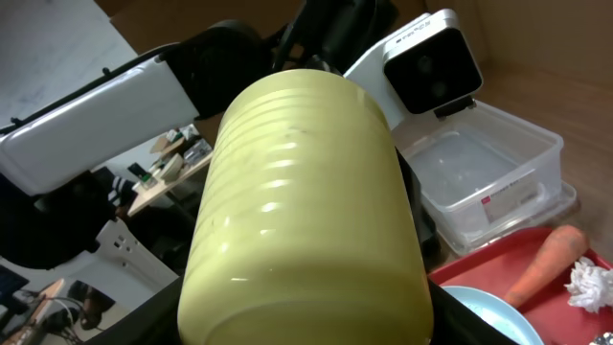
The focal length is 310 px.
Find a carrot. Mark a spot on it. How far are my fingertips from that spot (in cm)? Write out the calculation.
Where the fingertips would meet: pixel (302, 285), depth ≈ 9.5 cm
Carrot: pixel (565, 245), depth ≈ 36.5 cm
Forward = object depth − fingertip depth = 36.5 − 9.5 = 27.0 cm
Right of the fingertips ≈ 31.1 cm
Down from the fingertips ≈ 5.3 cm
Total distance = √(forward² + right² + down²) = √(27.0² + 31.1² + 5.3²) = 41.5 cm
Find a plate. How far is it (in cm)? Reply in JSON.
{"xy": [494, 310], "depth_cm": 37.9}
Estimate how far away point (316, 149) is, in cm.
8.0
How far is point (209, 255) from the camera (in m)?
0.068
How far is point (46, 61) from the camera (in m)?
3.025
